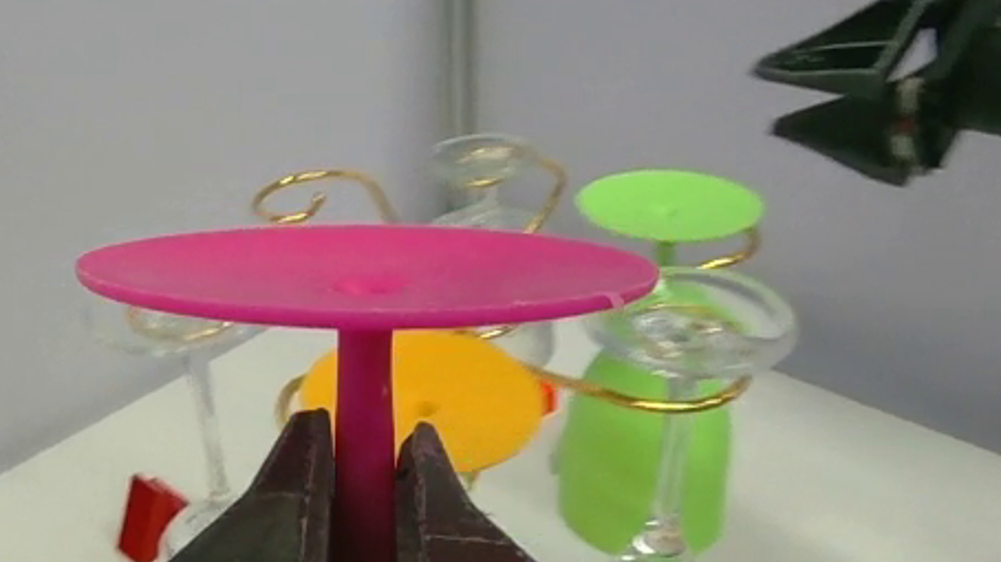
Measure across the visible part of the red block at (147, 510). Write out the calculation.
Real span ≈ 6.2 cm
Edge pixels: (125, 553), (163, 483)
Apparent span = √((163 - 125)² + (553 - 483)²) = 80 px
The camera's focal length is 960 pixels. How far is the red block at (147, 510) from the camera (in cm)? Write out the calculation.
Distance = focal length × real span / apparent span = 960 × 6.2 / 80 = 74.4 cm
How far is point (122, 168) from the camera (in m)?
0.815
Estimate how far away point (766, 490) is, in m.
0.746
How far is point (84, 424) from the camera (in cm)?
87.4
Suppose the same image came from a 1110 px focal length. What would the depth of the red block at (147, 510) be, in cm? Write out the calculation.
Distance = focal length × real span / apparent span = 1110 × 6.2 / 80 = 86.0 cm
